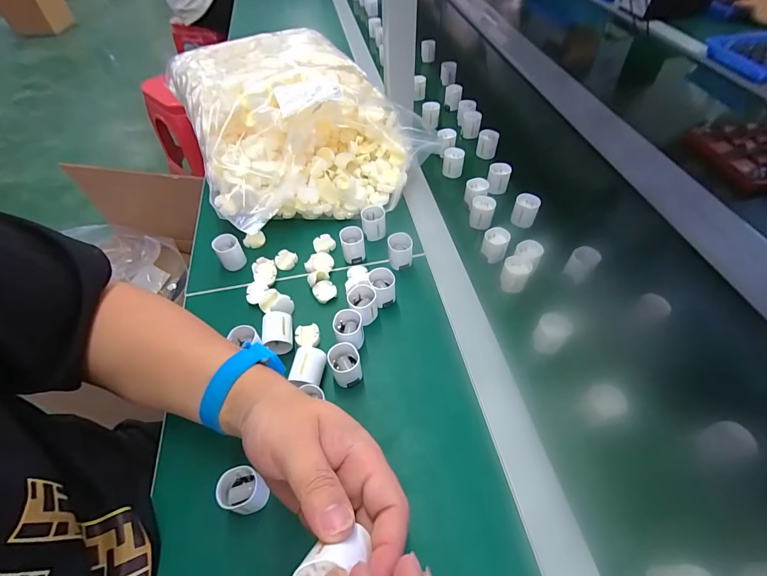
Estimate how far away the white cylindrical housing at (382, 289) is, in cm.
40.7
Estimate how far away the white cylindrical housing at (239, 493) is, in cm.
29.2
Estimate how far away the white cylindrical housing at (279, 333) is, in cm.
38.1
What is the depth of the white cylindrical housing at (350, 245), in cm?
44.9
